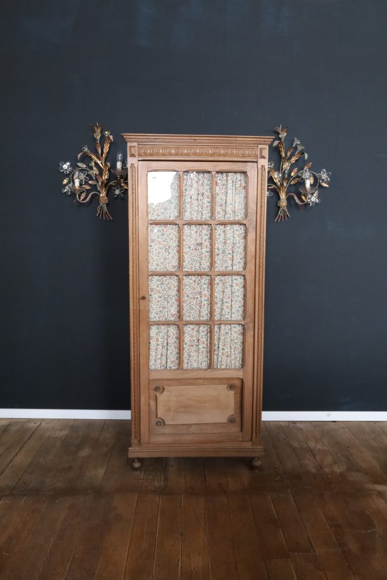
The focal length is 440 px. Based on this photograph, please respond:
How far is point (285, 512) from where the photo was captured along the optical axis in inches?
89.3

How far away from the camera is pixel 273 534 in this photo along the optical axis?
2107 millimetres

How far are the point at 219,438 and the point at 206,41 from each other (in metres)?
2.69

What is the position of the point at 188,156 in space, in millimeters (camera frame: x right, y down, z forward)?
(-26, -755, 2486)

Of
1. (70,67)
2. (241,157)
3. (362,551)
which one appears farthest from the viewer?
(70,67)

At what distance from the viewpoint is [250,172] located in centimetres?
251

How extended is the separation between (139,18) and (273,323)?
2.37 metres

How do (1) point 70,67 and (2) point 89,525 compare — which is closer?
(2) point 89,525

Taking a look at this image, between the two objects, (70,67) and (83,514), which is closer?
(83,514)

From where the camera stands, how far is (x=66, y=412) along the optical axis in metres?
3.37

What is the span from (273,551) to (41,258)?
7.90 feet

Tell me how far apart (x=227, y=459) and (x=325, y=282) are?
145cm

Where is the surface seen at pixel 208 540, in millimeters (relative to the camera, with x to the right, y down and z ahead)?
(69, 1174, 2066)

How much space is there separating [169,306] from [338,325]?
1450mm

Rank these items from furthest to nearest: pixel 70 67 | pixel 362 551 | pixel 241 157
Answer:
1. pixel 70 67
2. pixel 241 157
3. pixel 362 551

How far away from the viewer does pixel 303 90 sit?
3.15 metres

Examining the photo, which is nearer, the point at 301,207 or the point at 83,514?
the point at 83,514

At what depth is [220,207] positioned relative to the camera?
8.36ft

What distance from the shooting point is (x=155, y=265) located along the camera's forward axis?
102 inches

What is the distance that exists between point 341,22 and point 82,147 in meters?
2.03

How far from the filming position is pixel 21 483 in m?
2.52

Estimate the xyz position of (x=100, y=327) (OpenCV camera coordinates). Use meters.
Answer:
(-0.70, 0.28, 3.32)

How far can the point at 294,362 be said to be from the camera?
11.0 feet
